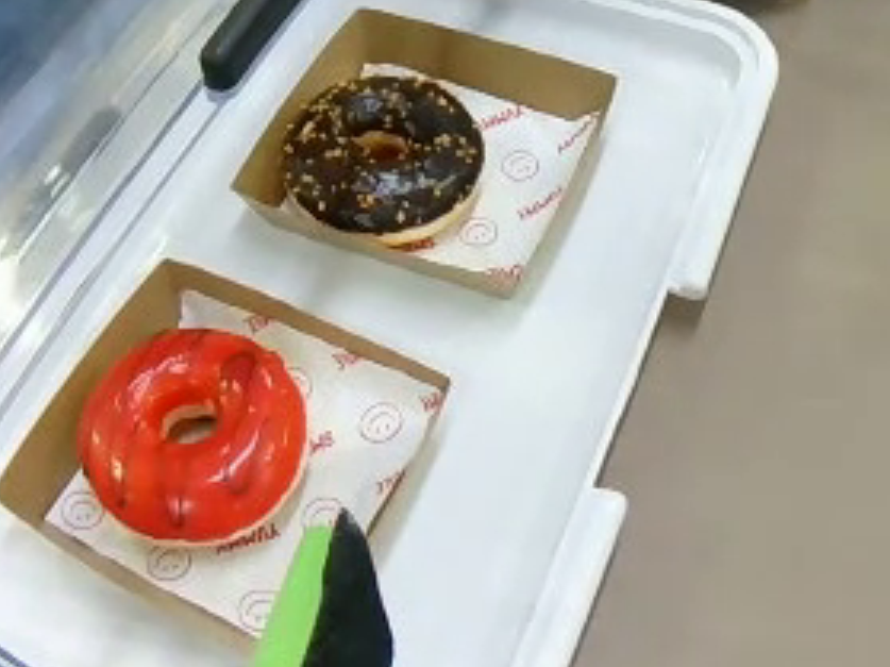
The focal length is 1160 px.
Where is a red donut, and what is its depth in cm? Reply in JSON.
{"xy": [186, 483], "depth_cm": 40.5}
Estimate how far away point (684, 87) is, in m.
0.587
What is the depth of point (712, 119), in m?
0.570
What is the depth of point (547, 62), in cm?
56.2
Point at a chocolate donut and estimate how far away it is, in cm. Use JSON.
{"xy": [384, 154], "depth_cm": 52.2}
